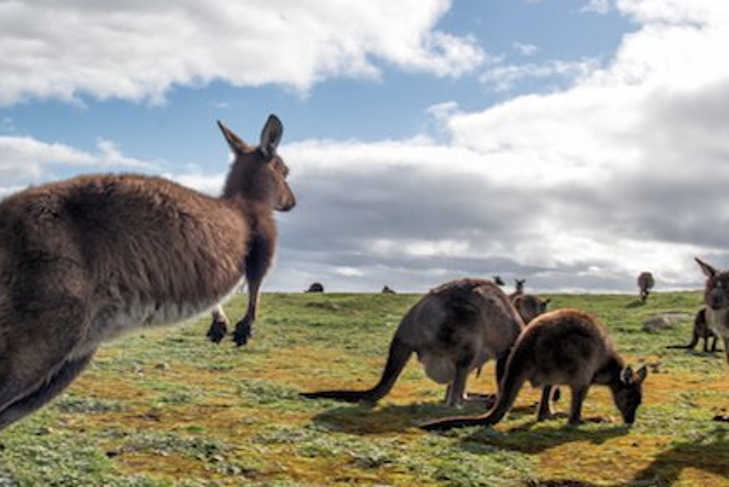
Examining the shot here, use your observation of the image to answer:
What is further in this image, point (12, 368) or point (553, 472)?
point (553, 472)

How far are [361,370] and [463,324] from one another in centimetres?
669

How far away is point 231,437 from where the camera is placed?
35.2 ft

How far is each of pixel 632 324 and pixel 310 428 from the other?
2512cm

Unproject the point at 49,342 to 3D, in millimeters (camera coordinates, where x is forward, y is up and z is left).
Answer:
(6418, -722, 2286)

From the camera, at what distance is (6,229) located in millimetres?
6720

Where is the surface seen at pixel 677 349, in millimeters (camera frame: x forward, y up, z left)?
(26624, -3330, -9848)

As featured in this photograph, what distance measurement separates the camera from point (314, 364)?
21.2 metres

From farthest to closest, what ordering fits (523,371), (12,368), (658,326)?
(658,326), (523,371), (12,368)

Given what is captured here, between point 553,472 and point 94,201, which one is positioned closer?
point 94,201

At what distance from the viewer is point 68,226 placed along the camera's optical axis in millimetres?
6847

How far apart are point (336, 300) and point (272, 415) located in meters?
29.8

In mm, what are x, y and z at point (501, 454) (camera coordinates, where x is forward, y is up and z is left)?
(10615, -2618, -1700)

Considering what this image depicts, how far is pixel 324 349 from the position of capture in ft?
82.7

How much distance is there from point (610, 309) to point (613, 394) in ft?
90.7

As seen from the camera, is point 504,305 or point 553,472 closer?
point 553,472

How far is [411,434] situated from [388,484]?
107 inches

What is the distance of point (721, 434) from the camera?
12488mm

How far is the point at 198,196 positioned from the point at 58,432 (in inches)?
156

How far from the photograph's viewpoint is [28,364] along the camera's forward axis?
6347 millimetres

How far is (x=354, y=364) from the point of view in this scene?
21671mm

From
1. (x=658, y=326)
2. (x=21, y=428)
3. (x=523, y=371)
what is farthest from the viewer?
(x=658, y=326)

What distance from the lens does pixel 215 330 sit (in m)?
8.85
